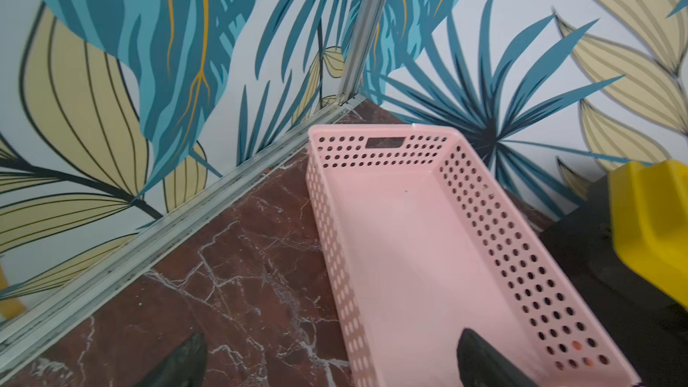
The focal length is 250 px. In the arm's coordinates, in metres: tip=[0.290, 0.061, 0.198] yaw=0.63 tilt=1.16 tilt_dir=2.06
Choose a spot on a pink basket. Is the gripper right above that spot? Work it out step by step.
Pink basket: at (476, 191)
Spot straight below the gripper: (272, 383)
Gap right in the image ≈ 0.263 m
Gap up in the image ≈ 0.223 m
Image right, in the arm's axes = (cos(yaw), sin(yaw)) = (cos(0.63), sin(0.63)) = (0.808, 0.589)
Image up, in the arm's axes = (-sin(yaw), cos(yaw)) = (-0.589, 0.808)
Move = gap right × image right + gap up × image up = 0.263 × (0.808, 0.589) + 0.223 × (-0.589, 0.808) = (0.081, 0.335) m
New position = tip + move = (0.290, 0.061) + (0.081, 0.335) = (0.371, 0.396) m
Distance to move = √(0.081² + 0.335²) = 0.345 m
Lined up (within 0.02 m)? 0.345 ≥ 0.02, so no
